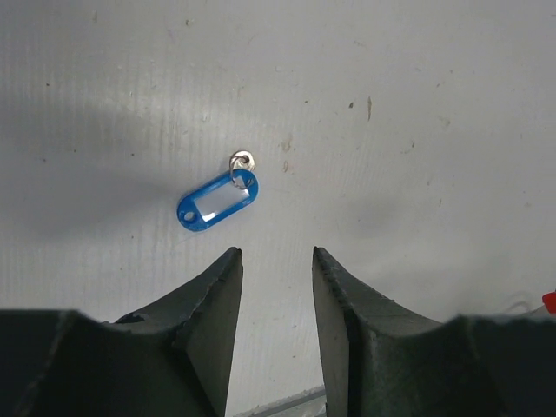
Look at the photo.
the surface at column 306, row 229 z distance from camera = 23 cm.
the surface at column 148, row 249 z distance from camera = 18 cm.
the surface at column 96, row 316 z distance from camera = 18 cm.
the surface at column 427, row 74 z distance from camera = 25 cm.
